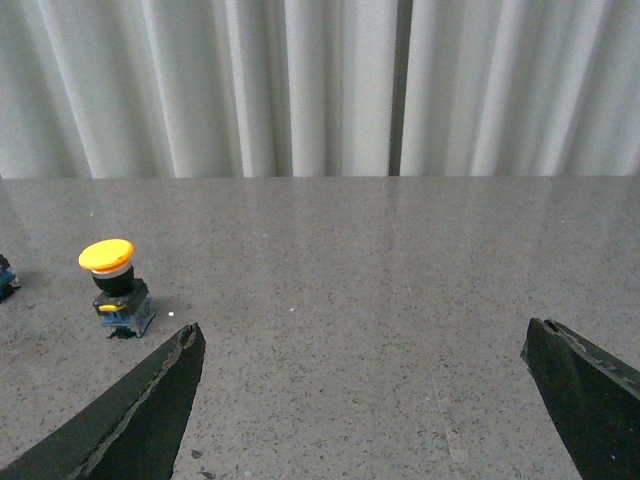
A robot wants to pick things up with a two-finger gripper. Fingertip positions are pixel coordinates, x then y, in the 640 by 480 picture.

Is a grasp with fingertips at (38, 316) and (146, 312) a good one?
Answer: No

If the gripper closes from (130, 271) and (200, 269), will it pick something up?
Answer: No

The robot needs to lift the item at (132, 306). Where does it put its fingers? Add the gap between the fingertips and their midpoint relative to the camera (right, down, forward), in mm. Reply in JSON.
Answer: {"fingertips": [[74, 295], [154, 271]], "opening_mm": 61, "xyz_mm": [-164, 30, 318]}

